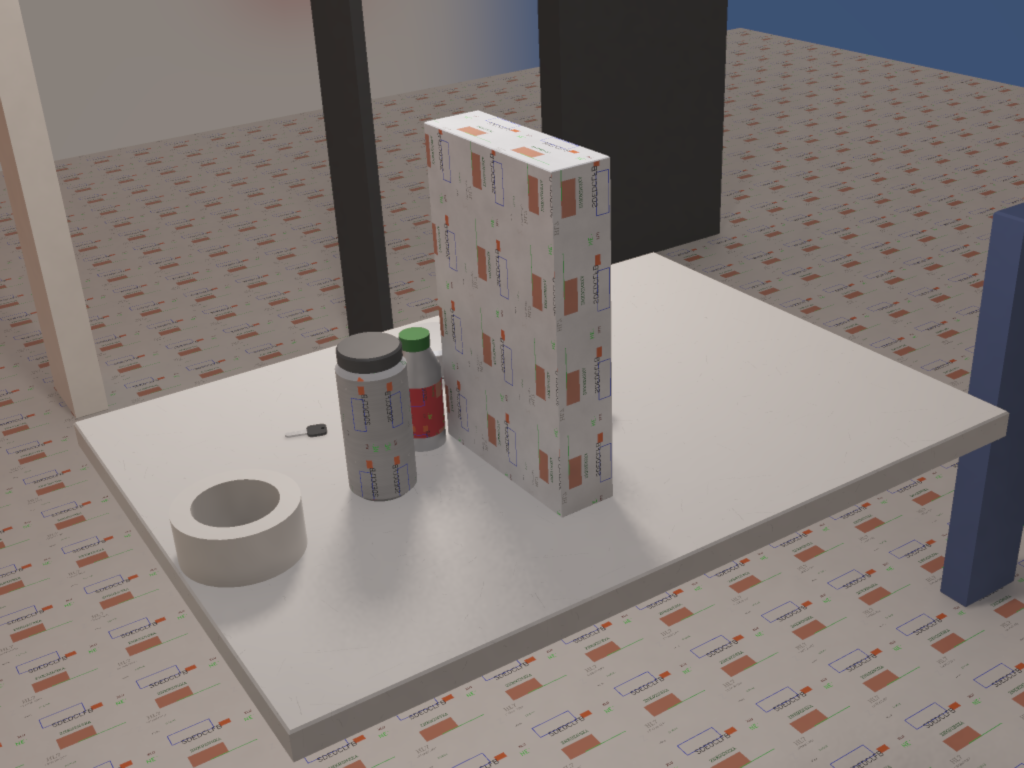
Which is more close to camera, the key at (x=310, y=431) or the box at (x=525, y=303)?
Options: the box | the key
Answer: the box
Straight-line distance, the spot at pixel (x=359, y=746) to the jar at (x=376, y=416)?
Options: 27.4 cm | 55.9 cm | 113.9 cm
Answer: 113.9 cm
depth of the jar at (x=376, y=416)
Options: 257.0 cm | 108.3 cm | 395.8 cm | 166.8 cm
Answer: 108.3 cm
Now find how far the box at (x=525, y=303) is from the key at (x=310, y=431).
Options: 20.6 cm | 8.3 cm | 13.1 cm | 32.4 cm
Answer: 32.4 cm
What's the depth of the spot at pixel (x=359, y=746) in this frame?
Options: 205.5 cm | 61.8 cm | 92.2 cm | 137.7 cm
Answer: 205.5 cm
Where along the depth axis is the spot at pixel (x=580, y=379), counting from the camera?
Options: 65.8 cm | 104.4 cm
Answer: 104.4 cm
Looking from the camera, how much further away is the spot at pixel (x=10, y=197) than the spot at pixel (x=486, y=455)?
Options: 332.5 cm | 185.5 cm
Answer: 185.5 cm
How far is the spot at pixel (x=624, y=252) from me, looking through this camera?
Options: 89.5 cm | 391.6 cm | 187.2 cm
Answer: 391.6 cm
